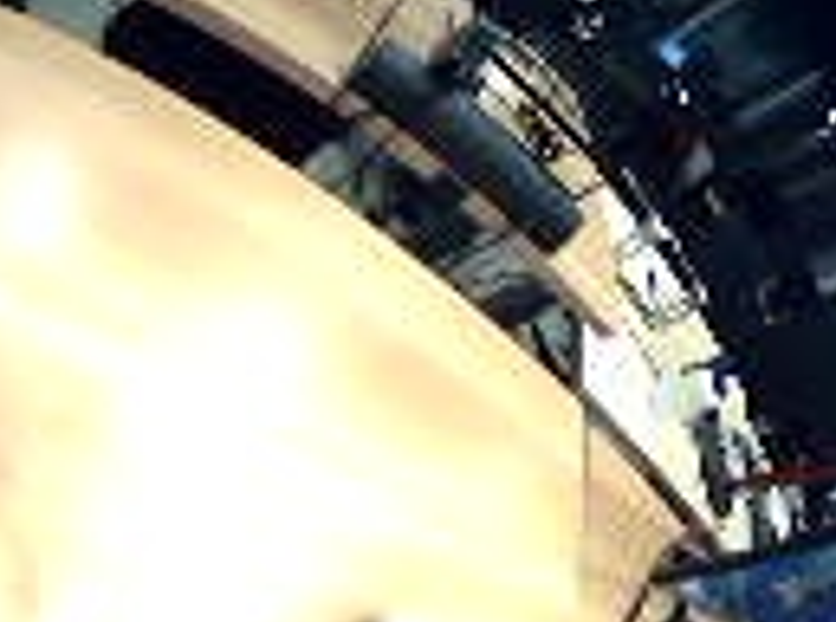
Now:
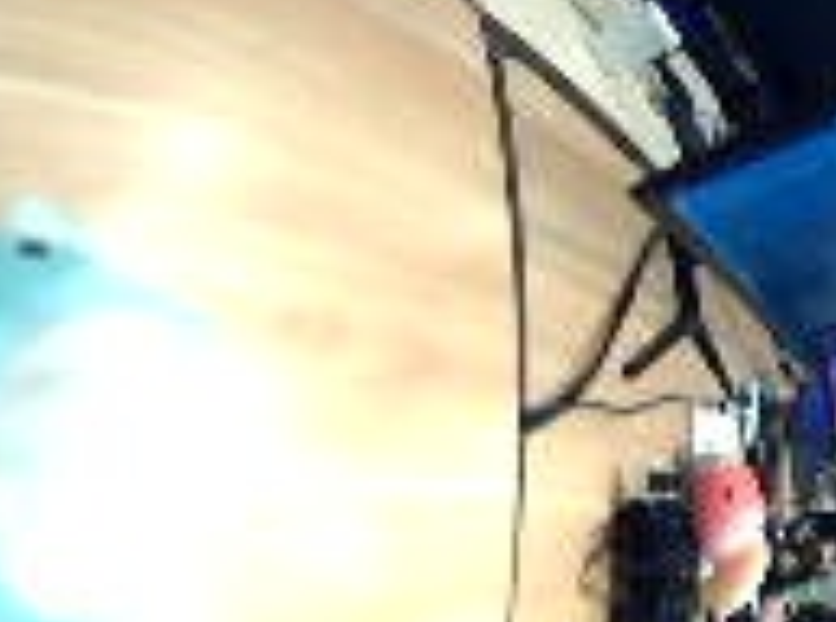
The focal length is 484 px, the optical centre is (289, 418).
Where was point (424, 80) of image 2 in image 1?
[551, 494]
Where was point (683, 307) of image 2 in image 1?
[675, 613]
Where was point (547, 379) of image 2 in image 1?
out of view
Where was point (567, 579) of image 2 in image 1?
out of view
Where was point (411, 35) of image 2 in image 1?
[549, 457]
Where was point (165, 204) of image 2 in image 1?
[430, 593]
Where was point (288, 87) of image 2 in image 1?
[488, 513]
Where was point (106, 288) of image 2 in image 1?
out of view
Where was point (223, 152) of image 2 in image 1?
[456, 560]
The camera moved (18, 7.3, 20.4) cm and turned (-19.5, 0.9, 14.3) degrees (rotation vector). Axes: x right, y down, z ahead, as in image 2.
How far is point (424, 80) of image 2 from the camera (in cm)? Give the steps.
Same point in image 1: (551, 494)
Lens distortion: too large to triangulate
Depth ≈ 28.0 cm
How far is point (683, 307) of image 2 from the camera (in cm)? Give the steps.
Same point in image 1: (675, 613)
Lens distortion: too large to triangulate
Depth ≈ 52.7 cm
